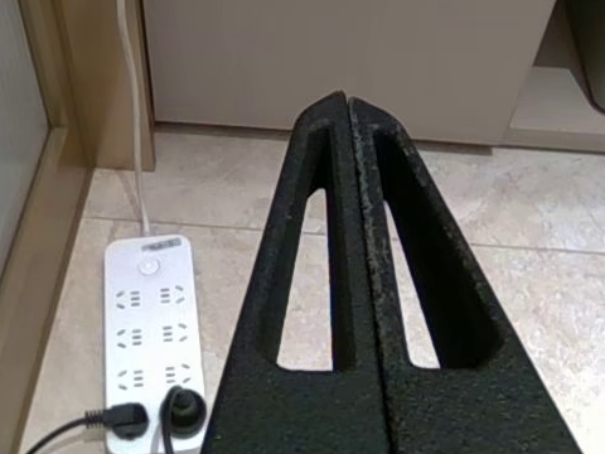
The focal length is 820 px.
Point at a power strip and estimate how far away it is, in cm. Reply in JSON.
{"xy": [150, 293], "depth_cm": 78.8}
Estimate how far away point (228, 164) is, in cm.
93.1
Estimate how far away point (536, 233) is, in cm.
89.0
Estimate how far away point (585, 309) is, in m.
0.833
